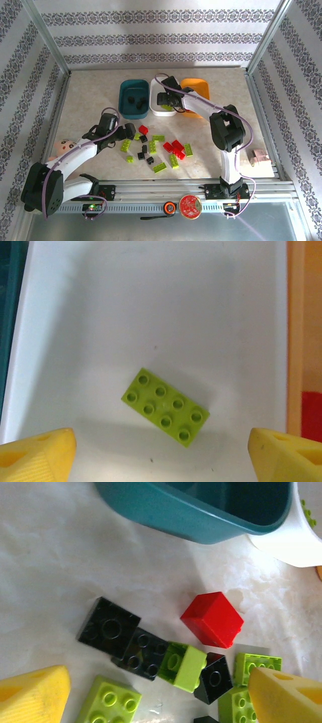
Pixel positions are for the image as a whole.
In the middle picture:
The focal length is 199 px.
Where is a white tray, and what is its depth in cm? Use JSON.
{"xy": [101, 316], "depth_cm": 18.8}
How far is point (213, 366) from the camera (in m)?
0.167
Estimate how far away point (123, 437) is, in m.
0.172
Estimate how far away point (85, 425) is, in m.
0.177
